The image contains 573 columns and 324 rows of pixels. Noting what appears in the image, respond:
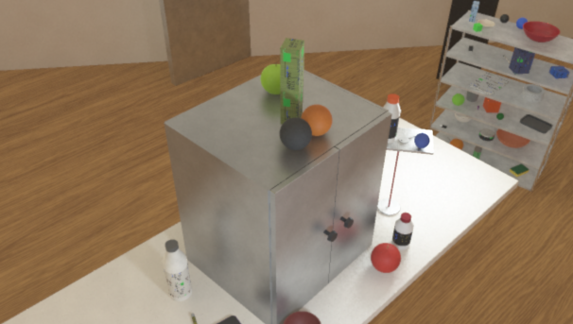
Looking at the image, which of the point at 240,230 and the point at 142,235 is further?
the point at 142,235

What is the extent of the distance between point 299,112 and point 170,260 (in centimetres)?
46.1

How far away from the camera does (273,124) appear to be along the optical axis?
1.185m

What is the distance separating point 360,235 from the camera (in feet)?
4.623

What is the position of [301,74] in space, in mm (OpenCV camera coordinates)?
(31, -182, 1118)

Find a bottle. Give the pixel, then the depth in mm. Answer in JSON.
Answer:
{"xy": [176, 272], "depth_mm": 1287}

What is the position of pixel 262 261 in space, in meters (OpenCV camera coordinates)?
(-0.052, 0.214, 1.160)

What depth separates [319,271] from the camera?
1314 millimetres

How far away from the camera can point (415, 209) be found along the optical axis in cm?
161.5

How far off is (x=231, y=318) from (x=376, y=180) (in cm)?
48.8

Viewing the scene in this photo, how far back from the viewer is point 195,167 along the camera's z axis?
1.178 meters

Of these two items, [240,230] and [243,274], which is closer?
[240,230]

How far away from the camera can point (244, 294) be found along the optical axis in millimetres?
1306

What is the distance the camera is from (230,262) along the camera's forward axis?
1.277 metres

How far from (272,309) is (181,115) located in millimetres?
488

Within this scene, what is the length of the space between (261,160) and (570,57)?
2006mm

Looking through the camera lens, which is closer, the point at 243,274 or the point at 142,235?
the point at 243,274

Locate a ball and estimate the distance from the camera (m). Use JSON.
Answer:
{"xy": [295, 133], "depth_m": 1.067}

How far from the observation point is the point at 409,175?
174.1cm
